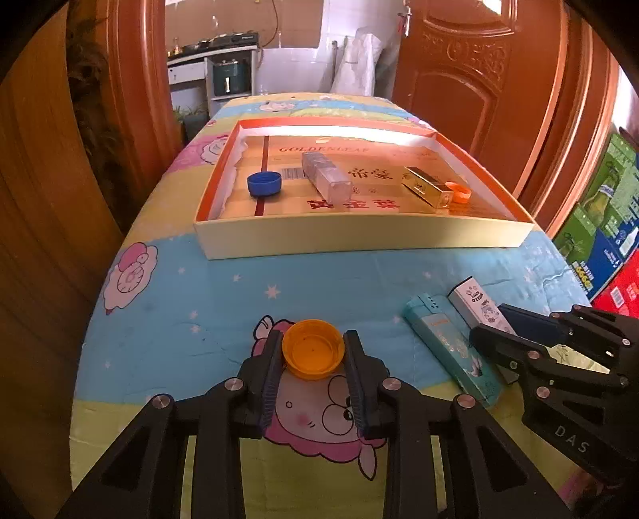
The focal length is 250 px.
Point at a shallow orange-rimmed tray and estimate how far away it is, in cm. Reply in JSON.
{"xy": [236, 224], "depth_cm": 13.7}
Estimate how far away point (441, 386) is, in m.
0.114
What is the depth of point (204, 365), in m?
0.114
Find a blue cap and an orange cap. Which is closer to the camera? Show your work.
Blue cap: pixel (264, 183), depth ≈ 19.1 cm
Orange cap: pixel (311, 345), depth ≈ 11.5 cm
Depths: 11.5 < 19.1
Answer: orange cap
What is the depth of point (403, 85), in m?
0.854
